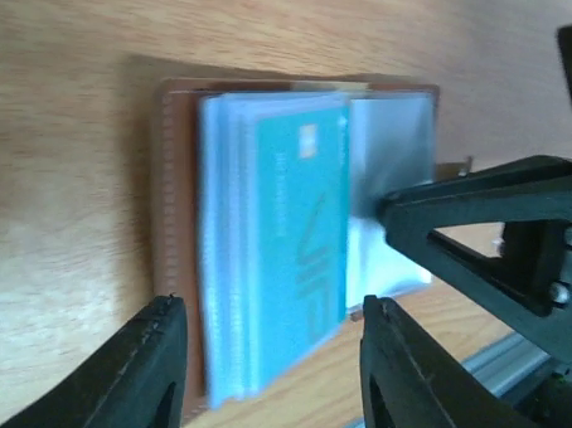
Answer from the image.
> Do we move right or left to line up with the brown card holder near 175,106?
left
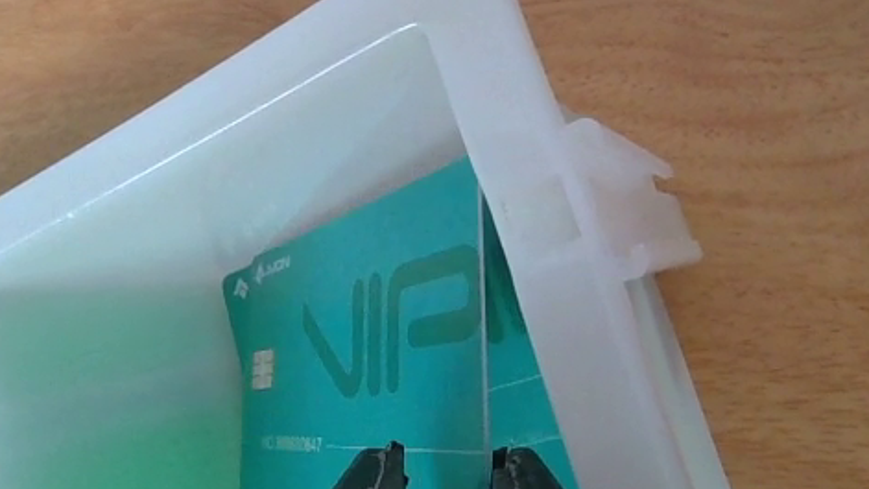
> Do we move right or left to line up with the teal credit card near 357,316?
left
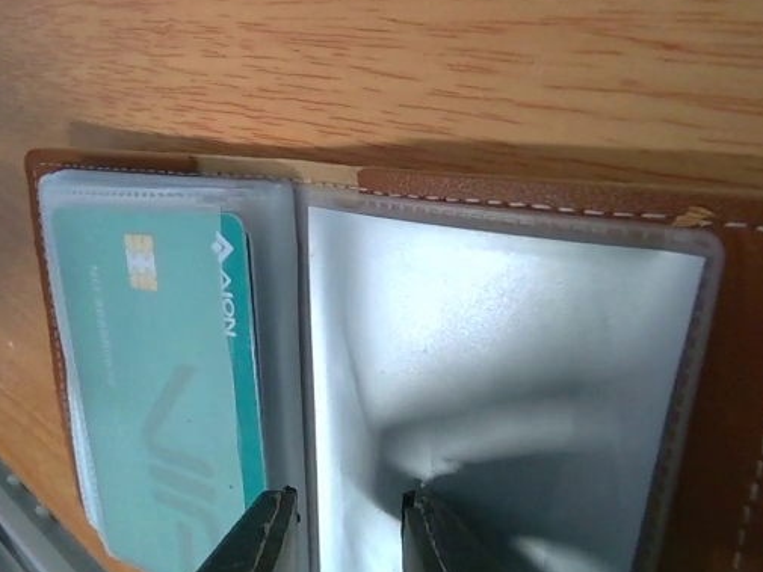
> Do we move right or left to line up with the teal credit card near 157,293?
left
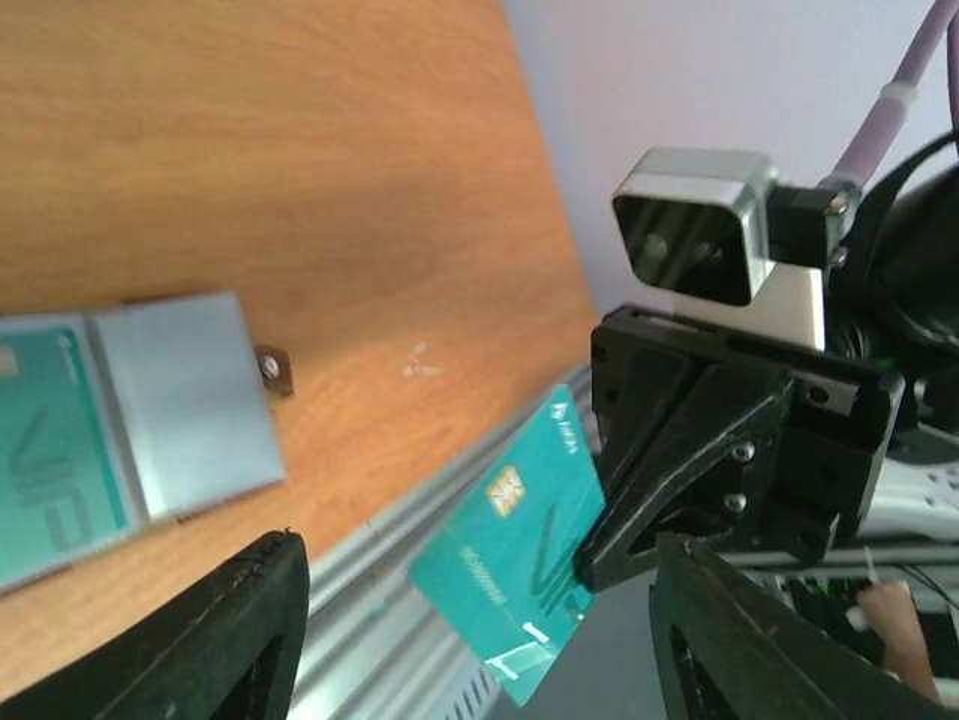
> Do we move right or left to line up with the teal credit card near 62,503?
left
